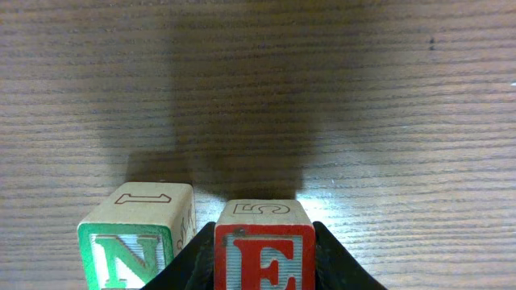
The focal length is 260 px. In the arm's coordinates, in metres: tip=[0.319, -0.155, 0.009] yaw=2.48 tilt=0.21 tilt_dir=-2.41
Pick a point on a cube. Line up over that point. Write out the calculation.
Cube: pixel (264, 228)
Spot straight below the gripper: (257, 237)
Gap right in the image: about 0.002 m
Gap up in the image: about 0.014 m
Image right, in the arm's axes = (cos(yaw), sin(yaw)) = (cos(2.48), sin(2.48)) = (-0.789, 0.614)
Image up, in the arm's axes = (-sin(yaw), cos(yaw)) = (-0.614, -0.789)
Move = gap right * image right + gap up * image up = 0.002 * (-0.789, 0.614) + 0.014 * (-0.614, -0.789) = (-0.010, -0.010) m
Goal = tip + move = (0.319, -0.155) + (-0.010, -0.010) = (0.309, -0.165) m
Length of the move = sqrt((-0.010)^2 + (-0.010)^2) = 0.014 m
Lined up already (within 0.02 m)? 0.014 < 0.02, so yes
